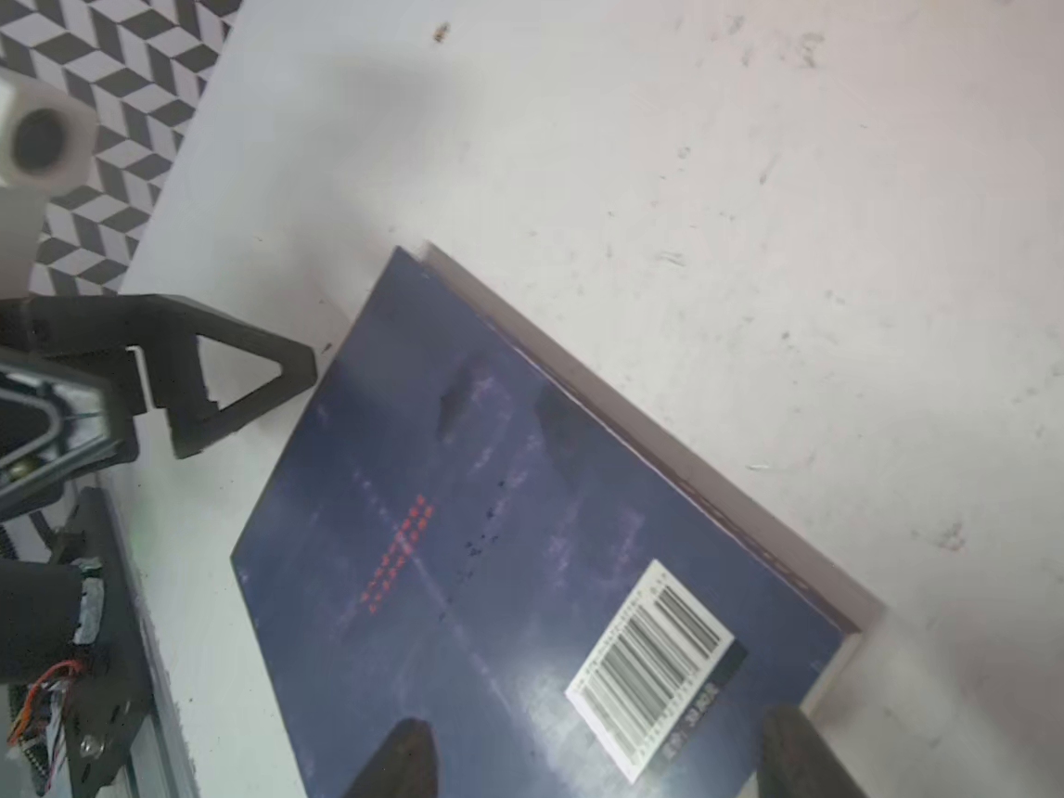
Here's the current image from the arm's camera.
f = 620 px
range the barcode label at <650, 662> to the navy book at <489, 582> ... 5.4 cm.
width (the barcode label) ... 2.4 cm.
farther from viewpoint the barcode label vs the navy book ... The navy book.
